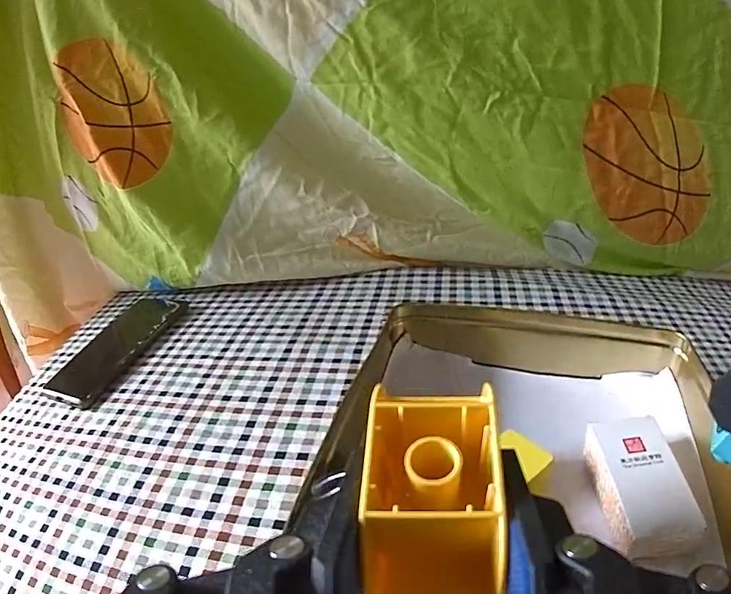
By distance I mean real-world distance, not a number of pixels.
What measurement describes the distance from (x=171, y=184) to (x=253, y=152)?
3.40 inches

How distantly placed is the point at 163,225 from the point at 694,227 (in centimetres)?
53.3

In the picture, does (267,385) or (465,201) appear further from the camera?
(465,201)

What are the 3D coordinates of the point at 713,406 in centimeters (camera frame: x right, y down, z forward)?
(9.7, 2.9, 9.5)

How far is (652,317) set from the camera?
0.350 metres

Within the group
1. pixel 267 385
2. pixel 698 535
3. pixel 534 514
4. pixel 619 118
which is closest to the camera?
pixel 534 514

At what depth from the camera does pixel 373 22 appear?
320 millimetres

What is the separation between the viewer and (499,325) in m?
0.279

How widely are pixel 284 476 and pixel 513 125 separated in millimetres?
325

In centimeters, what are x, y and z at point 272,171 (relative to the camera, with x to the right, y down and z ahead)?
(-8.9, -11.8, 40.2)

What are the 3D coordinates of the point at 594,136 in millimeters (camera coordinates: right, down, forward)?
(197, -150, 344)

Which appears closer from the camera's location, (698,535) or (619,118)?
(698,535)

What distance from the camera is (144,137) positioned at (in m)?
0.374

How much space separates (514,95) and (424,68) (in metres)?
0.079

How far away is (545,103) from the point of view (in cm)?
33.8

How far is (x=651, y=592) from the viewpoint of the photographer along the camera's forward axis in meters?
0.055

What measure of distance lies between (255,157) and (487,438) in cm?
36.2

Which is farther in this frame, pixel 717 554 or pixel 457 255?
pixel 457 255

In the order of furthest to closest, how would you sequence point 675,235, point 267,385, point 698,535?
1. point 675,235
2. point 267,385
3. point 698,535

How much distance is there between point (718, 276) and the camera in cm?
40.0

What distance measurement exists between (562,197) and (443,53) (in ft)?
0.559

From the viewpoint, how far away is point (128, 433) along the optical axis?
0.268 m

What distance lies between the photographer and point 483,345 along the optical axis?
0.288 m
